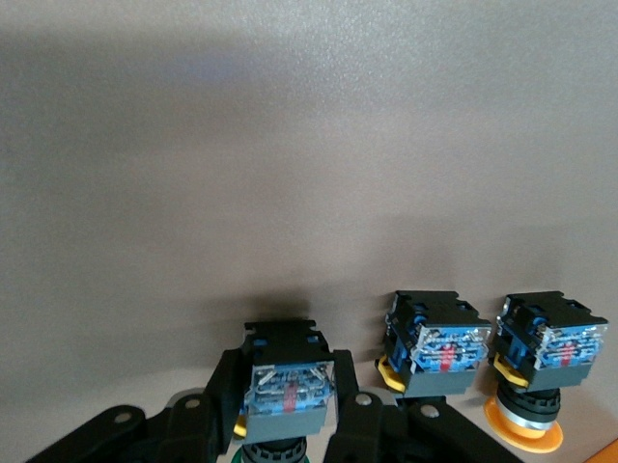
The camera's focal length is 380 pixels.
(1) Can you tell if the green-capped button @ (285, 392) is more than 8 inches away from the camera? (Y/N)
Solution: N
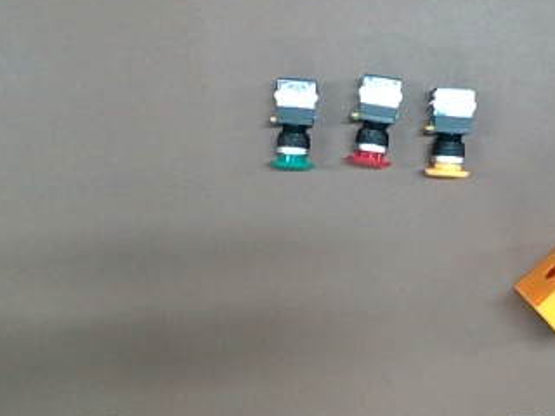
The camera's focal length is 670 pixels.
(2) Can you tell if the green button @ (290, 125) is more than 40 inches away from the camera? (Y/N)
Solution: N
